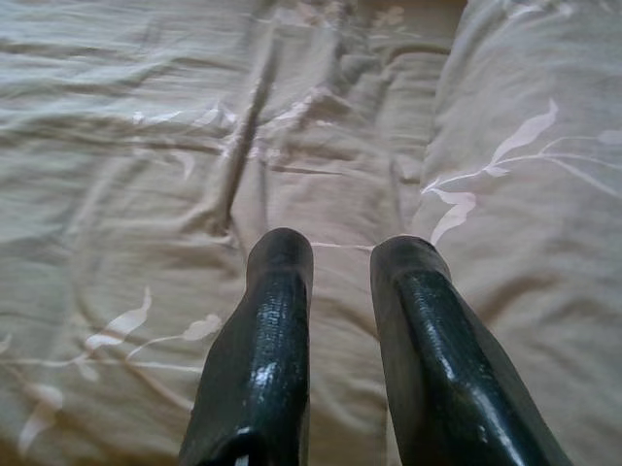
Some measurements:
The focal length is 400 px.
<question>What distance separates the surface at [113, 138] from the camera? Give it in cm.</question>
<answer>38.3 cm</answer>
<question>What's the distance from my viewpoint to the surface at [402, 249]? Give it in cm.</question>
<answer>8.7 cm</answer>
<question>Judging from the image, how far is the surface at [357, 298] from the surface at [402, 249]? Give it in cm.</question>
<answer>24.3 cm</answer>
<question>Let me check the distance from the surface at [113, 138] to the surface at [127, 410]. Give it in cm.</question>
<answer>25.2 cm</answer>
